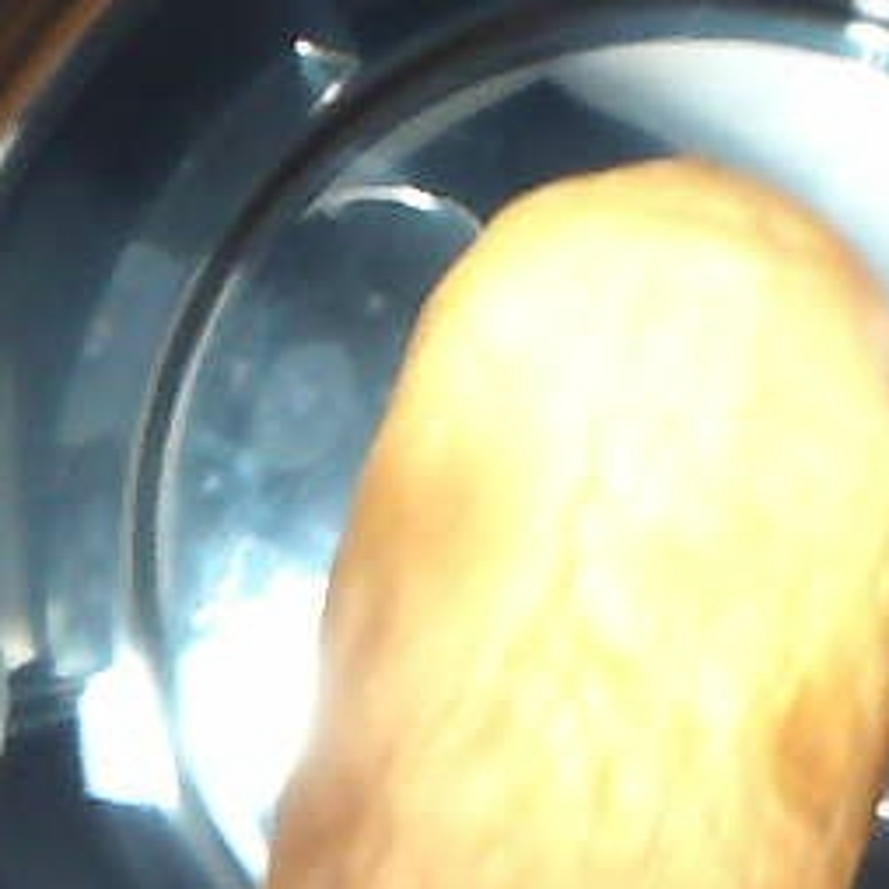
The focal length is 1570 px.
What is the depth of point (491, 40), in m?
0.190
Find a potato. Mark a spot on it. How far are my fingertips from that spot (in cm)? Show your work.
Where the fingertips would meet: at (559, 635), depth ≈ 13.4 cm
Potato: at (628, 614), depth ≈ 11.1 cm
Ahead = object depth - fingertip depth = 11.1 - 13.4 = -2.3 cm
Right of the fingertips ≈ 0.5 cm
Down from the fingertips ≈ -0.6 cm
Straight-line distance = sqrt(ahead^2 + right^2 + down^2) = sqrt((-2.3)^2 + 0.5^2 + (-0.6)^2) = 2.4 cm
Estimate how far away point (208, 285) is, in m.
0.189
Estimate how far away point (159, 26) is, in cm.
17.6
